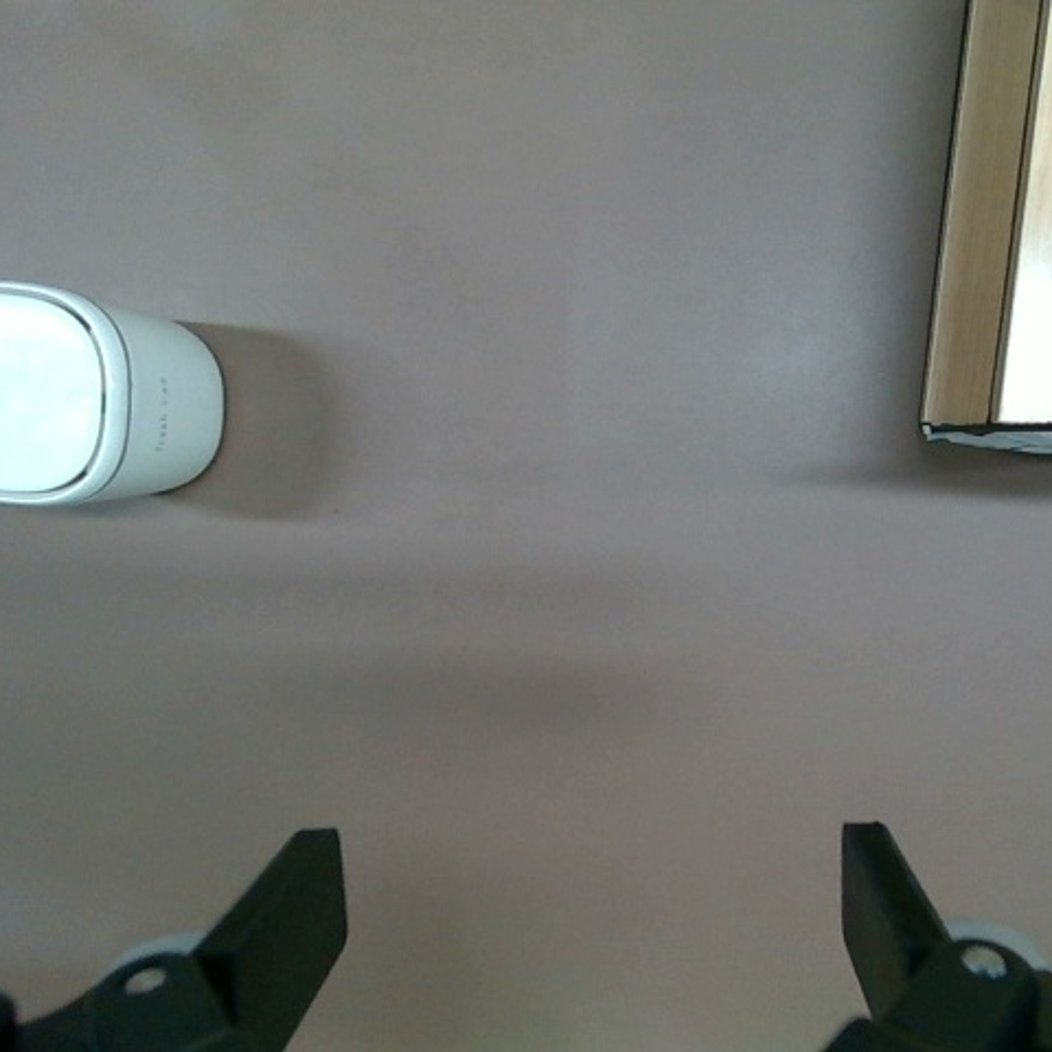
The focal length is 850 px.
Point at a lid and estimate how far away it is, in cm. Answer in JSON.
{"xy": [23, 371], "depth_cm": 49.7}
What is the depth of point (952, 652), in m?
0.61
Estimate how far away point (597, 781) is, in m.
0.64
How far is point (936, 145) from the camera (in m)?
0.57
